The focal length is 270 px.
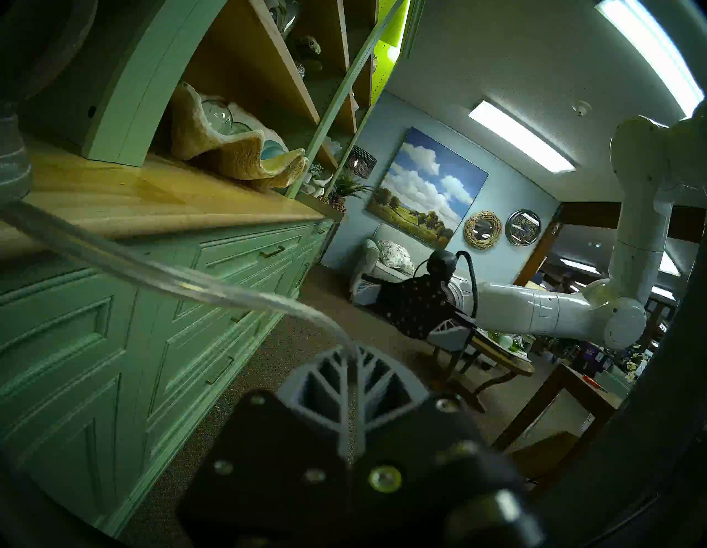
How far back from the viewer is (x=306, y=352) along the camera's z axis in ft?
5.191

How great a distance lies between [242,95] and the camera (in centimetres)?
87.9

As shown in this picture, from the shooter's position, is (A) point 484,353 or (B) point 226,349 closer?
(B) point 226,349

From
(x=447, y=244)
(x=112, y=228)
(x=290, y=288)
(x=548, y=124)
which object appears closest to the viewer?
(x=112, y=228)

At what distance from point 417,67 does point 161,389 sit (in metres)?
3.284

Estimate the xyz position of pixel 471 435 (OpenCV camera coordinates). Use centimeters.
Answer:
(3.1, 4.1, 6.4)

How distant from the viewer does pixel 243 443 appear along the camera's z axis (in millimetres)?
63

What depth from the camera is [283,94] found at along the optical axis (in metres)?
0.864

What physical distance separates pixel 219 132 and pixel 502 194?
12.784ft

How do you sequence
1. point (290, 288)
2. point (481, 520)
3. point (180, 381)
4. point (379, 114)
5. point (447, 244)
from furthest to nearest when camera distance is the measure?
point (447, 244) > point (379, 114) > point (290, 288) > point (180, 381) > point (481, 520)

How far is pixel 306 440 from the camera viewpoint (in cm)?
6.4

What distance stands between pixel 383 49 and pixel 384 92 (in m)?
1.581

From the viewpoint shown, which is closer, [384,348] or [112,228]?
[112,228]

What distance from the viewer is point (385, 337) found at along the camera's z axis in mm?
2419

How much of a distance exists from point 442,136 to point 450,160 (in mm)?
341

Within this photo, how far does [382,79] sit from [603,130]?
1965 mm

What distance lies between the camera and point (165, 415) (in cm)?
54.7

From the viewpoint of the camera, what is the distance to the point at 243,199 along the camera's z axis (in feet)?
1.751

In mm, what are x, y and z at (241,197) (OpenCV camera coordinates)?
(-232, -164, 544)

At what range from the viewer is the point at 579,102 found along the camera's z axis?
1.729 meters

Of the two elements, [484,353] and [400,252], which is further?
[400,252]

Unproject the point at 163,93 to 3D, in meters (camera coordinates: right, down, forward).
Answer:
(-0.259, -0.249, 0.308)

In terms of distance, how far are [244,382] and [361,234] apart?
2721 mm
